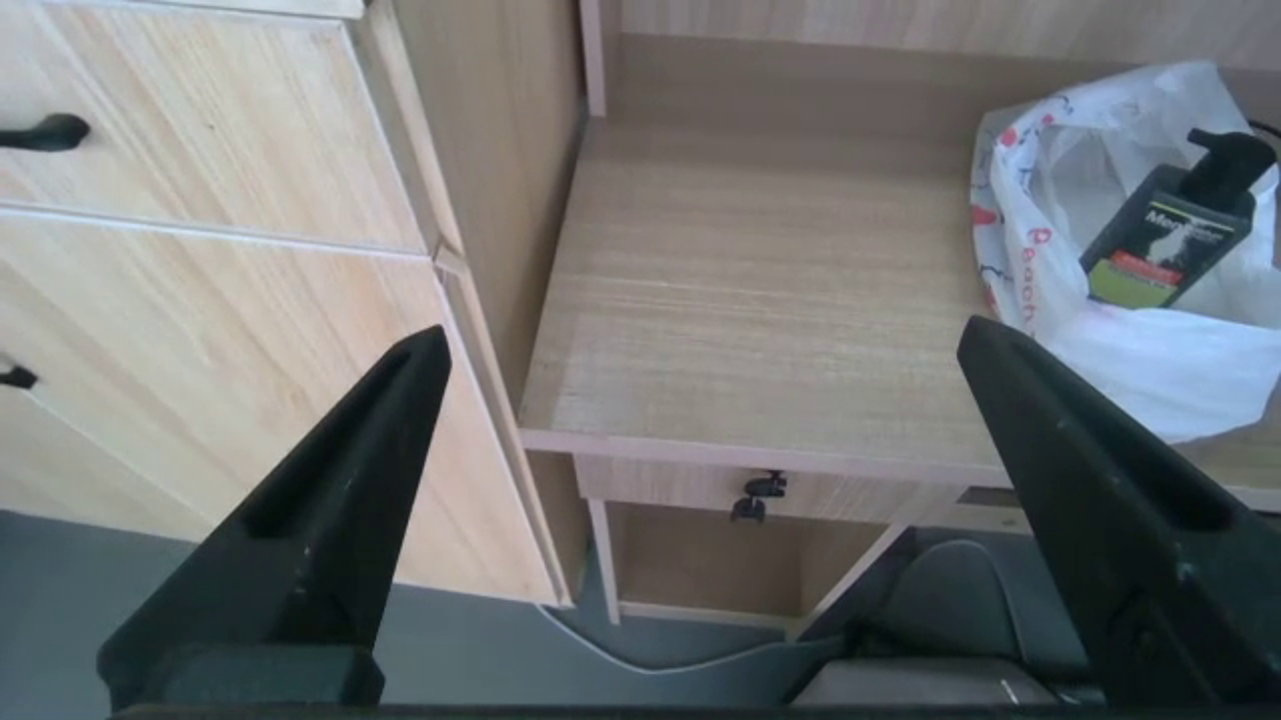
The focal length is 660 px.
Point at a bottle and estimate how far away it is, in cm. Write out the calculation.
Location: (1185, 217)
Endpoints: (1142, 185), (1220, 259)
Size in the image = √((1220 - 1142)² + (259 - 185)²) = 108 px
Real size ≈ 7.0 cm
Depth = focal length · real size / size in the image = 660 · 7.0 / 108 = 42.8 cm
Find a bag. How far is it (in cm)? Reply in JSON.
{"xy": [1181, 361], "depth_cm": 38.0}
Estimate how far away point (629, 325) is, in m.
0.474
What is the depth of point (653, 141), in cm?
58.9
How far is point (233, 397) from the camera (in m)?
0.534
